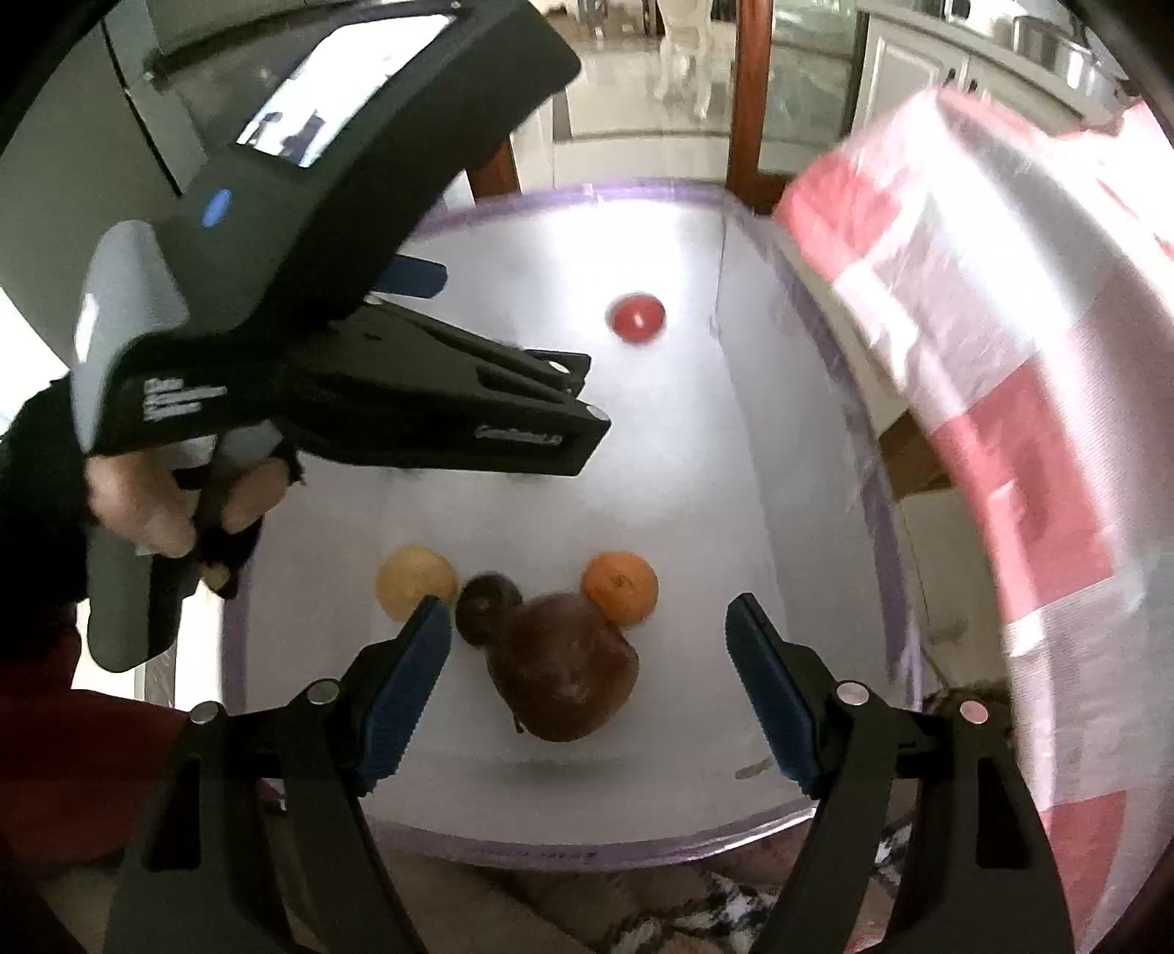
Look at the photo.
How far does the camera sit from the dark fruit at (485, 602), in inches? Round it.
9 in
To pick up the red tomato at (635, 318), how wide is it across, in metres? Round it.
0.04 m
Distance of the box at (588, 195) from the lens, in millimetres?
240 mm
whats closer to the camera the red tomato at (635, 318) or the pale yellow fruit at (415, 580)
the pale yellow fruit
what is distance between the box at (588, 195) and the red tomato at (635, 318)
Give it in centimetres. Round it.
10 cm
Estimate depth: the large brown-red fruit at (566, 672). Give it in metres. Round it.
0.18 m
